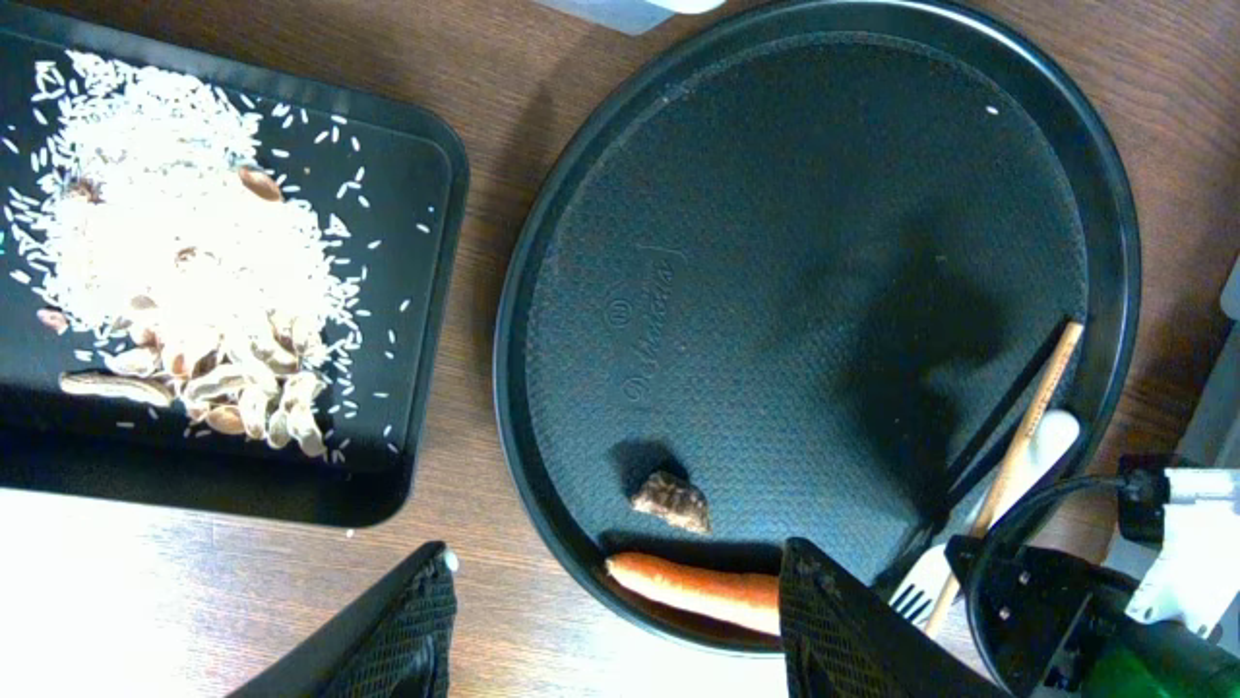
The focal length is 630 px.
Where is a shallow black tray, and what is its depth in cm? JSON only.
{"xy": [834, 222], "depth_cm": 32.8}
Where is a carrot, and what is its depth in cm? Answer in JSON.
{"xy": [729, 598], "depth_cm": 34.7}
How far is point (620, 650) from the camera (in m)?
0.377
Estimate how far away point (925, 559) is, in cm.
38.8
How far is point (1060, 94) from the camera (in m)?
0.315
